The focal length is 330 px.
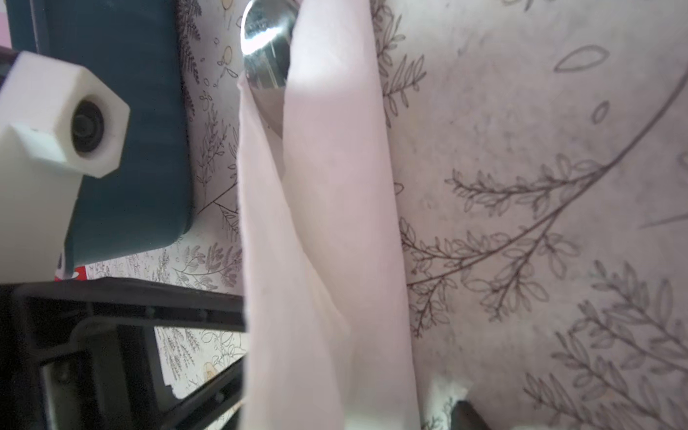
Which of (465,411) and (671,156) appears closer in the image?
(671,156)

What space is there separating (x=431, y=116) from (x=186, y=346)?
0.242 m

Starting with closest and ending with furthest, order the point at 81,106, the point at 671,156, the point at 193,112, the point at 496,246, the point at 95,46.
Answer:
the point at 671,156, the point at 496,246, the point at 81,106, the point at 95,46, the point at 193,112

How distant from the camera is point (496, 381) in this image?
85mm

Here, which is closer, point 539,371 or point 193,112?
point 539,371

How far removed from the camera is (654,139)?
0.062m

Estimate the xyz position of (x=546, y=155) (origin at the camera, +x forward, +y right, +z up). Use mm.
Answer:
(75, 46, 13)

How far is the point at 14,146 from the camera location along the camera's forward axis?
0.101 meters

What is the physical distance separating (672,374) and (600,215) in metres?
0.032

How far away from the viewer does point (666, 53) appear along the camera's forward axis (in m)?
0.061

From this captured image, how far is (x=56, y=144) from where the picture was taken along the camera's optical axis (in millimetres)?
103

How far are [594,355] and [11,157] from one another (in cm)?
16.2

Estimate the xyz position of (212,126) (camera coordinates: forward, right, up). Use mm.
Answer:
(190, -73, 46)

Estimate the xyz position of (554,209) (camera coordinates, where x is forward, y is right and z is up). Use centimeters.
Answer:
(7.4, 4.8, 0.1)

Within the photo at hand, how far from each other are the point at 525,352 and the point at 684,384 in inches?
1.12

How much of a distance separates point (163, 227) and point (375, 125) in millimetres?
158

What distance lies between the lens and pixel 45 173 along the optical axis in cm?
11.2

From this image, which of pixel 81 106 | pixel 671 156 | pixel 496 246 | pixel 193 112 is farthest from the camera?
pixel 193 112

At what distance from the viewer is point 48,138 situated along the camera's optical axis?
10.2cm

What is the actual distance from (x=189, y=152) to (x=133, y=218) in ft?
0.170

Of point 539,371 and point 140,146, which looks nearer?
point 539,371

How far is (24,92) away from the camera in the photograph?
0.335ft

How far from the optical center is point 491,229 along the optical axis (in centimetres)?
8.4
